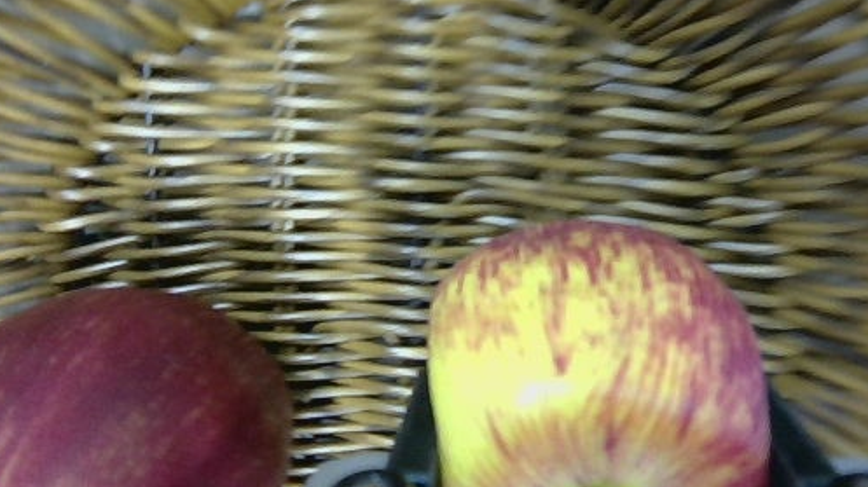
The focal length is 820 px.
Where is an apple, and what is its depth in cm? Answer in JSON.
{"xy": [592, 381], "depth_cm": 11.6}
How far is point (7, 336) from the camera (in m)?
0.170
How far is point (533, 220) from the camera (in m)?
0.211
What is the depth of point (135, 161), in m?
0.207
